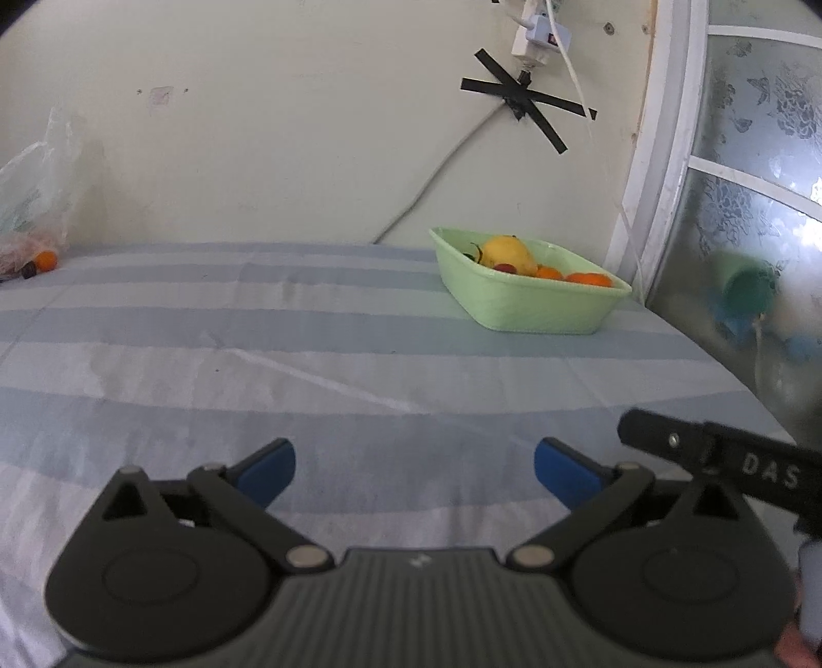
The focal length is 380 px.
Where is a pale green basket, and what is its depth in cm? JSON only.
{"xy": [506, 302], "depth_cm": 29.2}
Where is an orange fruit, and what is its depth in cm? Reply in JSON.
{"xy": [595, 277], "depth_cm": 32.2}
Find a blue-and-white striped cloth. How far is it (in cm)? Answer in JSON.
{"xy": [175, 358], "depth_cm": 21.4}
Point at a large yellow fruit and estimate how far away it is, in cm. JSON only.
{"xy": [501, 249], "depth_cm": 35.4}
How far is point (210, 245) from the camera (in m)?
0.435
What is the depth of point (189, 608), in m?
0.040
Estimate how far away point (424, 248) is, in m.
0.555
